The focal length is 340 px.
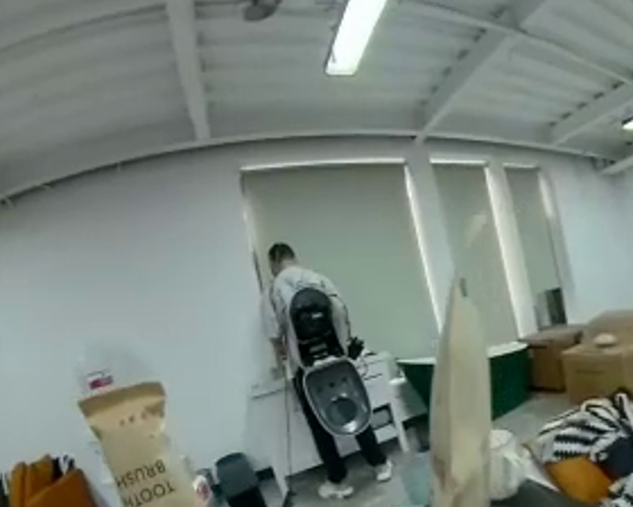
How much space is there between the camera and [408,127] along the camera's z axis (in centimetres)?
326.1

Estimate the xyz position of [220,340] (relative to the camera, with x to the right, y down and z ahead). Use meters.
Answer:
(-0.788, 0.658, 2.840)

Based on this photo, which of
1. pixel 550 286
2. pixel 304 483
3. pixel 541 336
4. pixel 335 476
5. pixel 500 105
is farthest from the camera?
pixel 550 286

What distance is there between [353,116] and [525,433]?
10.041 feet

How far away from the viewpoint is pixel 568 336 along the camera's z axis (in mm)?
2417

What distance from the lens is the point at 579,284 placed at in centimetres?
337.8

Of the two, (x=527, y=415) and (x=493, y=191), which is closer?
(x=527, y=415)

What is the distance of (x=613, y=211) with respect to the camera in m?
3.736

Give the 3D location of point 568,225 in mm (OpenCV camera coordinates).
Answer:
(3059, -525, 3569)

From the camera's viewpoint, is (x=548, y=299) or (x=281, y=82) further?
(x=548, y=299)

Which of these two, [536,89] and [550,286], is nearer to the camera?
[536,89]

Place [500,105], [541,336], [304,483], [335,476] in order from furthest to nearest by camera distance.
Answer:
1. [500,105]
2. [541,336]
3. [304,483]
4. [335,476]

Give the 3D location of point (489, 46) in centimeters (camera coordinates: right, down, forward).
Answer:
(106.6, -155.1, 216.3)

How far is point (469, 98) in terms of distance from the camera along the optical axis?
3.075 metres

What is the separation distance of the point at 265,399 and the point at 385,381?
872mm

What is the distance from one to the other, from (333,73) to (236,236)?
149.9 cm

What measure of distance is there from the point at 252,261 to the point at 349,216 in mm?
975

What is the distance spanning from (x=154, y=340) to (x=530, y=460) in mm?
2757

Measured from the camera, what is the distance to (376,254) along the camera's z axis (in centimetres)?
329.9

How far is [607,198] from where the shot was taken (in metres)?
3.776

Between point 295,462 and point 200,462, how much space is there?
2.777ft

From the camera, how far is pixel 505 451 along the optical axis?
0.370 meters

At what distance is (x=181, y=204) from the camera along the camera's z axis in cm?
307.3
